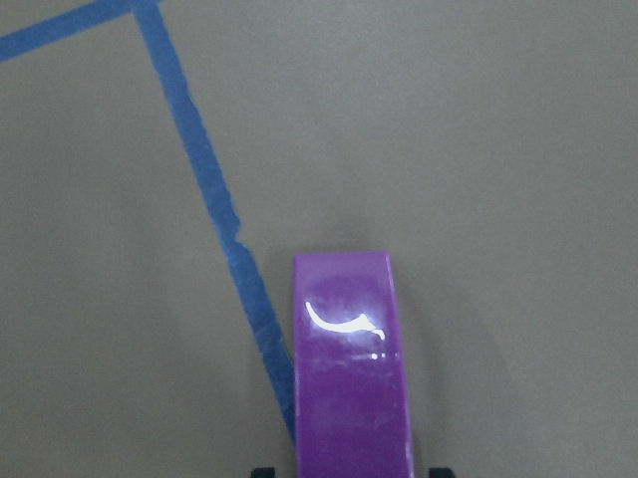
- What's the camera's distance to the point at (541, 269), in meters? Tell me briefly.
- The point at (541, 269) appears at a camera distance of 0.16 meters.
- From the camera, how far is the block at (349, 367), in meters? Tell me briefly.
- The block at (349, 367) is at a depth of 0.14 meters.
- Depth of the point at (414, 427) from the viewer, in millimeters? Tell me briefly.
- The point at (414, 427) appears at a camera distance of 158 millimeters.
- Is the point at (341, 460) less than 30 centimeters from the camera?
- yes
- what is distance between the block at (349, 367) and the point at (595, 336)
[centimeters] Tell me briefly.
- The distance of the block at (349, 367) from the point at (595, 336) is about 9 centimeters.
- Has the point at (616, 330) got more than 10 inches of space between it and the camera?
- no
